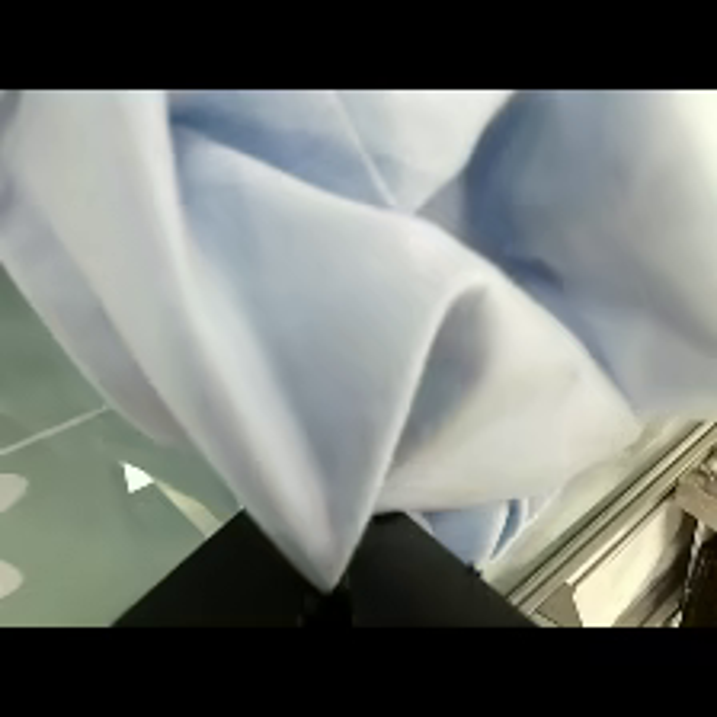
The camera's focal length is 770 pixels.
Point (x=126, y=587) lies at roughly 0.227 m from the camera.
The scene depth at point (x=571, y=584) is 0.447 m.
Point (x=705, y=500) is at a depth of 0.523 m.
Weighing point (x=683, y=516) against point (x=81, y=584) for camera distance, the nearer is point (x=81, y=584).
The distance from point (x=577, y=600) to point (x=81, y=584) is 0.336 m.
The depth of point (x=155, y=526) is 0.227 m.
Point (x=577, y=600) appears at a camera distance of 0.460 m.
